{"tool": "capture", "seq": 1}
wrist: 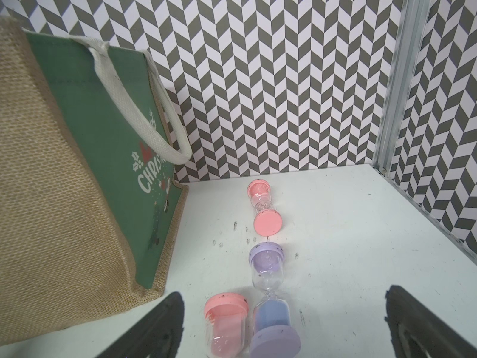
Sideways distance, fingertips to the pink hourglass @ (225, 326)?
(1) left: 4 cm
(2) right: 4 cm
(1) left: 4 cm
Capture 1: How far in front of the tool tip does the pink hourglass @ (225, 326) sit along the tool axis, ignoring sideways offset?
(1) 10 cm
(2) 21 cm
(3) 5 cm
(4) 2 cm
(3) 5 cm
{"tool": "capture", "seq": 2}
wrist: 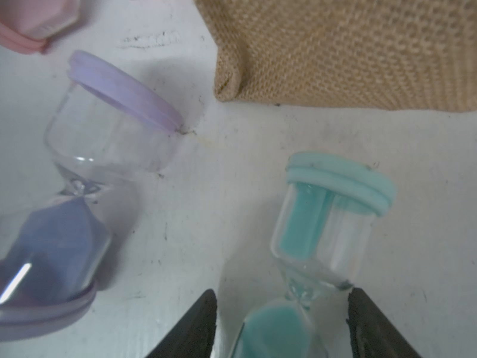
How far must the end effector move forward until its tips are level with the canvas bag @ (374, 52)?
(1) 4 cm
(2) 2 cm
(2) 2 cm
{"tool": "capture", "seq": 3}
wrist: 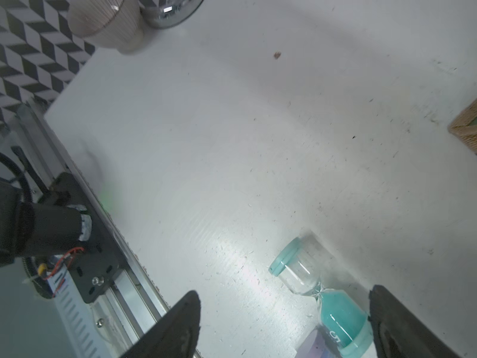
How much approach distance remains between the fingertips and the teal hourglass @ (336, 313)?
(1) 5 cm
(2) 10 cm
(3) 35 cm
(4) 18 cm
(1) 5 cm
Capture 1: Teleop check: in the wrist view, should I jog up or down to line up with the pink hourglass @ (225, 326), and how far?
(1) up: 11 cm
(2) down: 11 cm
(2) down: 11 cm
